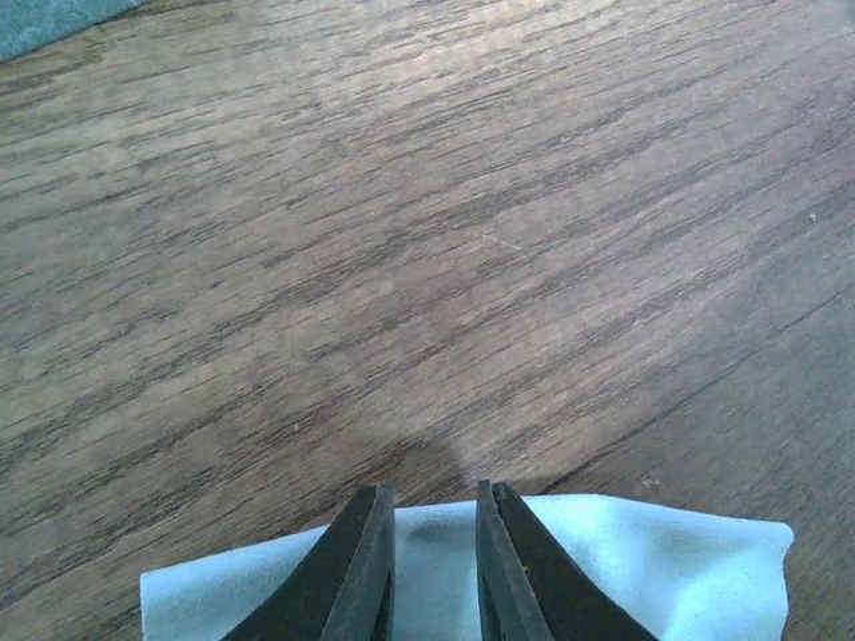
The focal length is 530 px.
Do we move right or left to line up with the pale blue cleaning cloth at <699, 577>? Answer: Right, that's it.
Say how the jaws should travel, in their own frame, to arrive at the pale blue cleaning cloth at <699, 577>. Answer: The gripper should go 5.6 cm right, 2.3 cm down and 0.5 cm forward.
